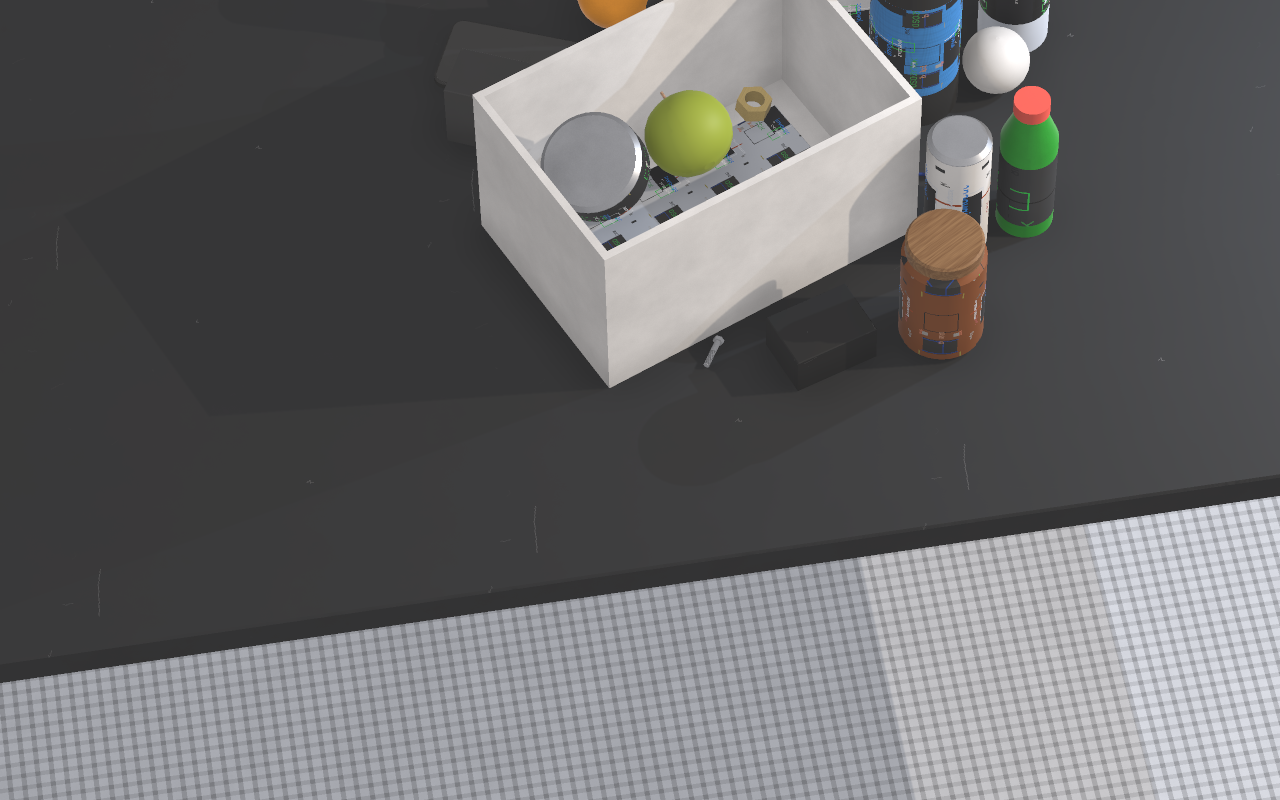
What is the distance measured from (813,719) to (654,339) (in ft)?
2.34

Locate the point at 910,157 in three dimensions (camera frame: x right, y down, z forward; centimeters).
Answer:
(22.0, -19.7, 410.0)

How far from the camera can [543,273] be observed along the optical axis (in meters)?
4.11

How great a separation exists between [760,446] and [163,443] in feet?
1.58

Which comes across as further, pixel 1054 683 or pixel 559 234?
pixel 1054 683

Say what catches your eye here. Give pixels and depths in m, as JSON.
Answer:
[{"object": "nut", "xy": [756, 97], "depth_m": 4.161}]

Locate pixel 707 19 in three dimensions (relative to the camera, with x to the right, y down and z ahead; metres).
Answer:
(0.055, -0.313, 4.153)

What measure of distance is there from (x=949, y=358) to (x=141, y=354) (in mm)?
658

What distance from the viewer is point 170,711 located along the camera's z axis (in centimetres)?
470.4

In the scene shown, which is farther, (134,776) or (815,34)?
(134,776)

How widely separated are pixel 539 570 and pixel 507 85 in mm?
395

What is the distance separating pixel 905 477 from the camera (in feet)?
13.24

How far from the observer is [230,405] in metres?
4.09

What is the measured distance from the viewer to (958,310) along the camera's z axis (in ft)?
13.28

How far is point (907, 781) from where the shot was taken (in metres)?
4.64

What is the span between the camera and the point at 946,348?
13.404 ft

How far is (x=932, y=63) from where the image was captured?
4184 mm
